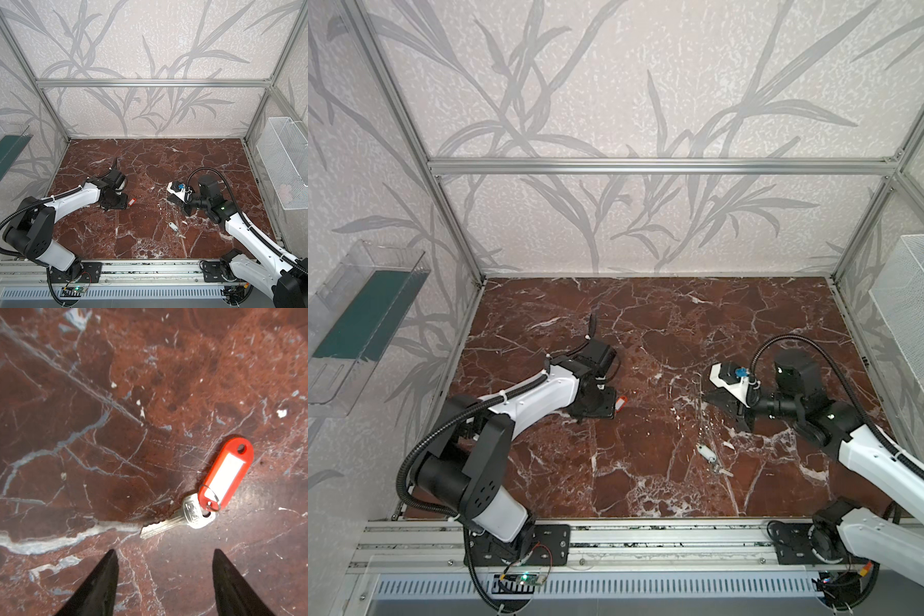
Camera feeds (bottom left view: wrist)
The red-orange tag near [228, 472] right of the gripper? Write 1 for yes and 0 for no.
1
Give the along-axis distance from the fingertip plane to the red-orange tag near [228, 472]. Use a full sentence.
Moving straight along its axis, the tool tip reaches the level of the red-orange tag near [228, 472] after 3.3 cm.
